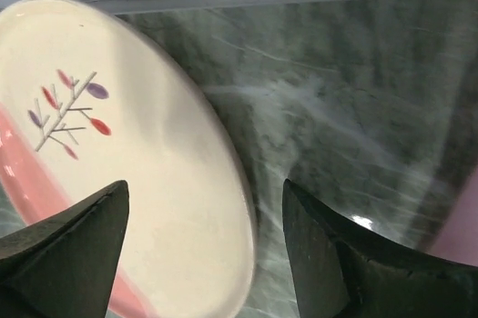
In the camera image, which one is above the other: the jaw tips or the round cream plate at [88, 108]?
the round cream plate at [88, 108]
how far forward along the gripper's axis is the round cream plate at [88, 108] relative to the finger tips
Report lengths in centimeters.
~5.9 cm
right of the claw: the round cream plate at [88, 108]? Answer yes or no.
no
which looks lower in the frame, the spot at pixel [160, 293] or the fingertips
the spot at pixel [160, 293]
